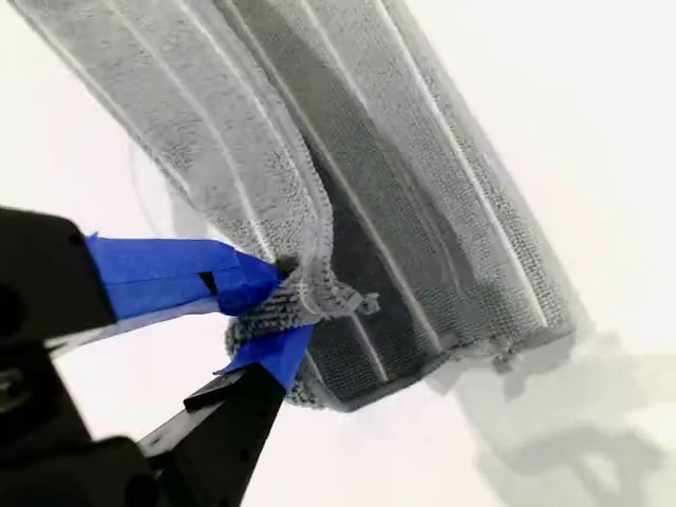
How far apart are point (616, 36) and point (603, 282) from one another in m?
0.079

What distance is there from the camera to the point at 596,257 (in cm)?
16.0

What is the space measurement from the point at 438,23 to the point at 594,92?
57 mm

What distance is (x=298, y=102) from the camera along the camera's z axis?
18.2 cm

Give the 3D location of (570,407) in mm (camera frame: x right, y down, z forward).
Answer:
(80, 54, 168)

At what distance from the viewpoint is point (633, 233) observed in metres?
0.156

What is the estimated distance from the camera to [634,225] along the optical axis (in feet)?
0.511

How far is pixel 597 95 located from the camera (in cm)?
15.6

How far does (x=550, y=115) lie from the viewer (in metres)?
0.161

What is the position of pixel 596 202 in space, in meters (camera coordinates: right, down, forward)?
(0.084, -0.017, 0.159)

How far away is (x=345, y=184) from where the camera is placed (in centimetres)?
17.7

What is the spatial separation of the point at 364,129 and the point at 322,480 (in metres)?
0.151

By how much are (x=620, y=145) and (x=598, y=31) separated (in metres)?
0.037

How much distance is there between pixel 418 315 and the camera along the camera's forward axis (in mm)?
167

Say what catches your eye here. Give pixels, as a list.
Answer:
- towel (423,190)
